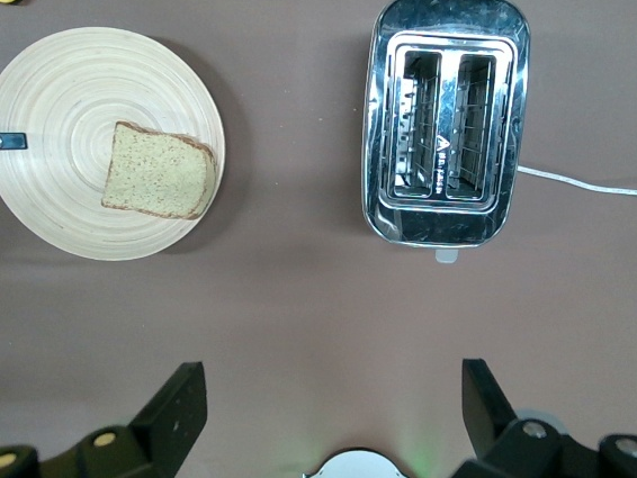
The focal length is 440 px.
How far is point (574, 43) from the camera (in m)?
0.577
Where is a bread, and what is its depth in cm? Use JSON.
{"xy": [161, 173], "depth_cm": 58.0}
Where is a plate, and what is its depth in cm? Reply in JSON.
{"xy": [83, 79], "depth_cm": 57.9}
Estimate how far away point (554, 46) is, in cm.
57.9
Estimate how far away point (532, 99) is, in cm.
59.3
